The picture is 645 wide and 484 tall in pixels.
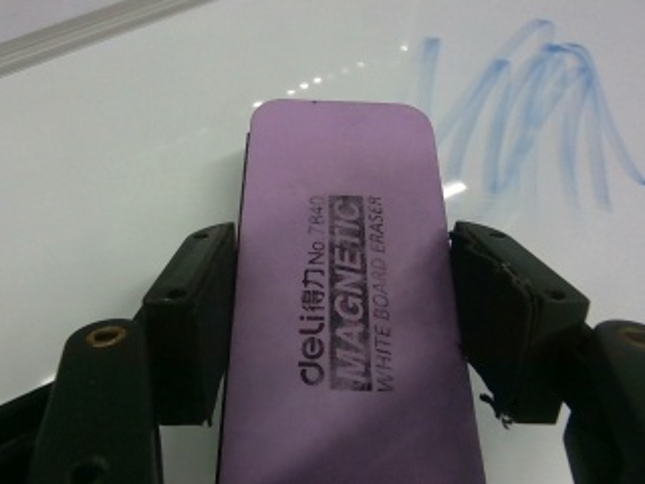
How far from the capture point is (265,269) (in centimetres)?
8.9

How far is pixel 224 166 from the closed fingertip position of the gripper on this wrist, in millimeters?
61

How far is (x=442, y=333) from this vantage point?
86 millimetres

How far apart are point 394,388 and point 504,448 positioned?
5.4cm

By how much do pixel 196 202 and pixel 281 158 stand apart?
0.051 meters

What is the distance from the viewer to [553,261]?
13.7cm

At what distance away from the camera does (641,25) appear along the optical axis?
0.187m

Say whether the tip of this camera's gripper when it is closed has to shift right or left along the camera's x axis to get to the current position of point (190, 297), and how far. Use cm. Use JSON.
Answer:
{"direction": "left", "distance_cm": 2.5}

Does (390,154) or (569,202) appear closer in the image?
(390,154)

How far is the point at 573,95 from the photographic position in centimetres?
16.8

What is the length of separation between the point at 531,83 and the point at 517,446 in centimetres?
13.0

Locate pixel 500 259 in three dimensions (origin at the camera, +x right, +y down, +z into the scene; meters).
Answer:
(0.031, 0.003, 0.079)

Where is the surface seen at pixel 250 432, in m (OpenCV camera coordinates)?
(-0.013, 0.033, 0.075)

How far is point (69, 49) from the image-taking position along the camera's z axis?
17.0cm

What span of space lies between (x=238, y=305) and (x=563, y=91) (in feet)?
0.502

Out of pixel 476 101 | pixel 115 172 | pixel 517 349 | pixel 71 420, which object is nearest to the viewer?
pixel 71 420

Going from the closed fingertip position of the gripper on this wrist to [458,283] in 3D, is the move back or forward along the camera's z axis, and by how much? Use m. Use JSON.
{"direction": "back", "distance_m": 0.024}

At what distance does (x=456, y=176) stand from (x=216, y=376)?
4.23 inches

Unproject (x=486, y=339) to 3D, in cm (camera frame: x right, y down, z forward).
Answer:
(2.9, 1.7, 7.9)

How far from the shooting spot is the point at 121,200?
0.461ft

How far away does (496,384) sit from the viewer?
76mm

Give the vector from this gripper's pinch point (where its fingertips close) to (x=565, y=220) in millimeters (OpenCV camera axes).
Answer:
(74, -14, 30)

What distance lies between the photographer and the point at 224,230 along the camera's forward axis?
0.091 m

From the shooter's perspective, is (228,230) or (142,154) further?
(142,154)

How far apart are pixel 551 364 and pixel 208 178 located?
0.113 m

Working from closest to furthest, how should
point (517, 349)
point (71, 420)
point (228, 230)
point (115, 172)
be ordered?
point (71, 420) < point (517, 349) < point (228, 230) < point (115, 172)

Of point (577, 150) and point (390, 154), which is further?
point (577, 150)
